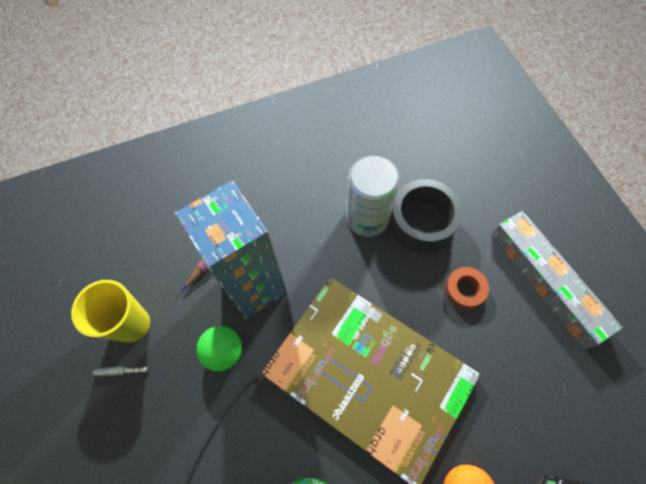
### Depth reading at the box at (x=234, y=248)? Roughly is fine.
Looks like 17 in.

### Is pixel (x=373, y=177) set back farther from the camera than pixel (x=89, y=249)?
No

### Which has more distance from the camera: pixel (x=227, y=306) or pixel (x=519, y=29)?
Pixel (x=519, y=29) is more distant.

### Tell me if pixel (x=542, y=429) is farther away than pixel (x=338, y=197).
No

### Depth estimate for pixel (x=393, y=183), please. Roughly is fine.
22 in or so.

